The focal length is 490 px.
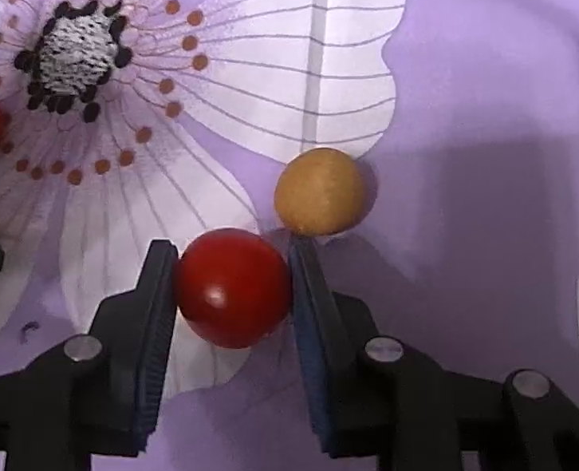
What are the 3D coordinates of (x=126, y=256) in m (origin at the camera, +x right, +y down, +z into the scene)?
(-0.051, 0.008, 0.150)

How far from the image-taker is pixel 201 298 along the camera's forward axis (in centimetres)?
10.9

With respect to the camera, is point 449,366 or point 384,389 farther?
point 449,366

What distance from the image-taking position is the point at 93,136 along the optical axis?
0.527ft

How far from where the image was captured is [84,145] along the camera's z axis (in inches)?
6.32

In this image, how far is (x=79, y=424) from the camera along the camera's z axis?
0.068 metres

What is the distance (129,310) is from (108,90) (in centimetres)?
10.2

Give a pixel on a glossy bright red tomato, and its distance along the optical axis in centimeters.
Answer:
(232, 288), 10.8 centimeters

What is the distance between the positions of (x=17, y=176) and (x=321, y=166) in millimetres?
111

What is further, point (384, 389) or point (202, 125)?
point (202, 125)

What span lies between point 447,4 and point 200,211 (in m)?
0.110

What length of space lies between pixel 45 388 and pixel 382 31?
14.0 cm

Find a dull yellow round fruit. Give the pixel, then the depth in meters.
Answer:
(321, 192), 0.137 meters

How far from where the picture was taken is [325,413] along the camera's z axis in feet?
0.255

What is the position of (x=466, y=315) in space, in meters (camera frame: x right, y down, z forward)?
(0.048, 0.023, 0.128)

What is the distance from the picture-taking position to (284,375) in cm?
13.8

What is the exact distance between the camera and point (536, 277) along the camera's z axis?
0.123 meters

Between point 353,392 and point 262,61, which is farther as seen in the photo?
point 262,61

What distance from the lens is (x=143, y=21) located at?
15.9cm
